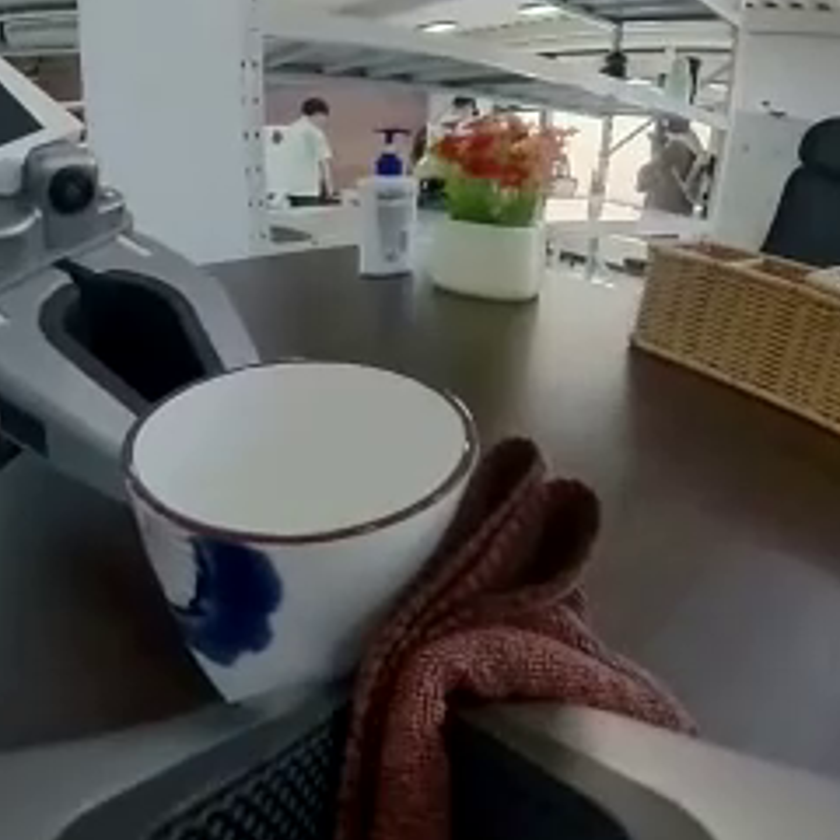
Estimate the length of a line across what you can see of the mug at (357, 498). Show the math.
True span ≈ 6.3 cm
Endpoints: (155, 566), (473, 460)
Apparent span = √((473 - 155)² + (566 - 460)²) = 335 px
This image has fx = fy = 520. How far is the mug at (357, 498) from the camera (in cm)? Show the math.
Depth = focal length × true span / apparent span = 520 × 6.3 / 335 = 9.8 cm
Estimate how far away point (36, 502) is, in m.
0.224
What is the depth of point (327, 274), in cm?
61.9
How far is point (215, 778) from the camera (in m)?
0.051
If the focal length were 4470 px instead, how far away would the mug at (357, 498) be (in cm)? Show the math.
Depth = focal length × true span / apparent span = 4470 × 6.3 / 335 = 84.1 cm
